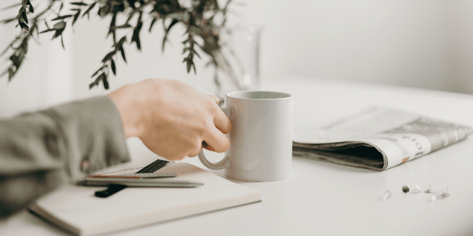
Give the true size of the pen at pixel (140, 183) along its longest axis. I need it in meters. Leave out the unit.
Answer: 0.127
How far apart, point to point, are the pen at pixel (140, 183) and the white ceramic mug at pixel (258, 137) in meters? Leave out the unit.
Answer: 0.146
